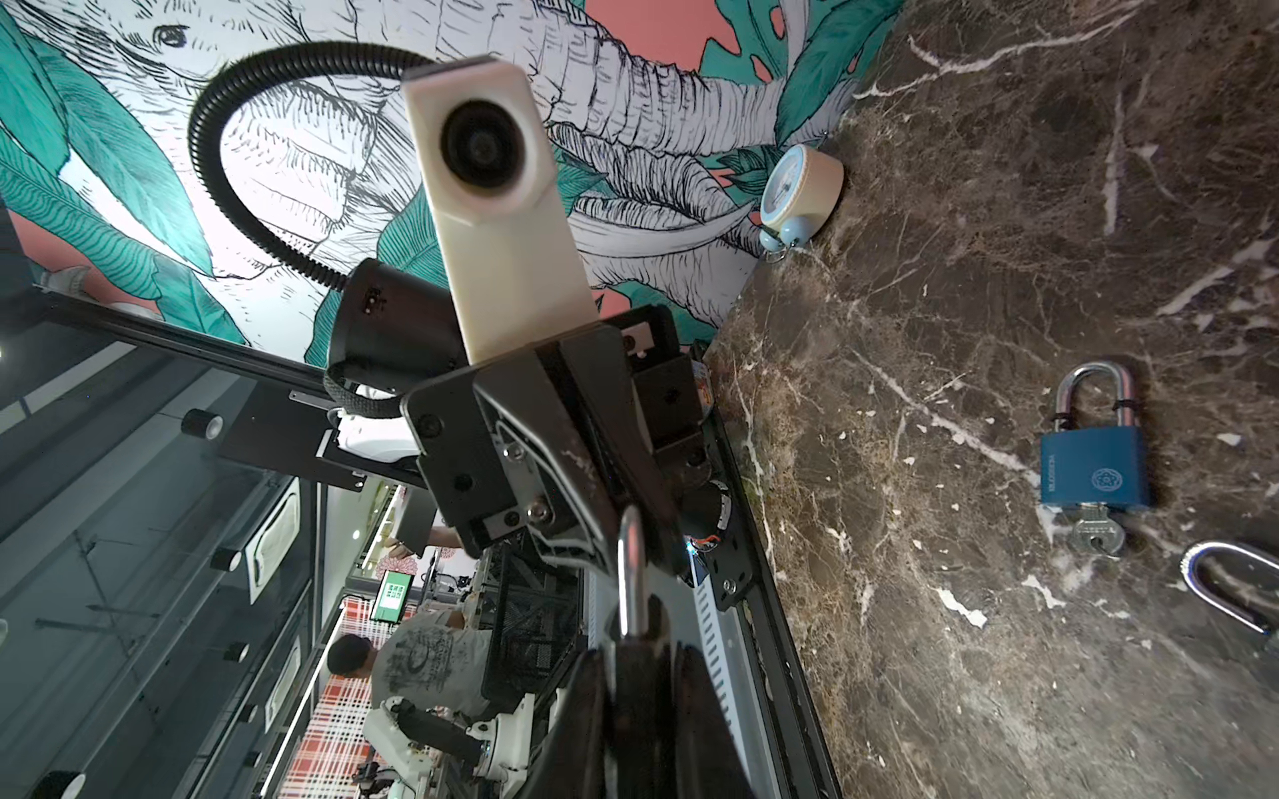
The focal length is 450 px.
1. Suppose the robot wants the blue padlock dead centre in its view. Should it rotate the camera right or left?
right
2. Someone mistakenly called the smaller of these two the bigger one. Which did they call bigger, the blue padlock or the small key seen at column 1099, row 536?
the small key
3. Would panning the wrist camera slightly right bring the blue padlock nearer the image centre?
yes
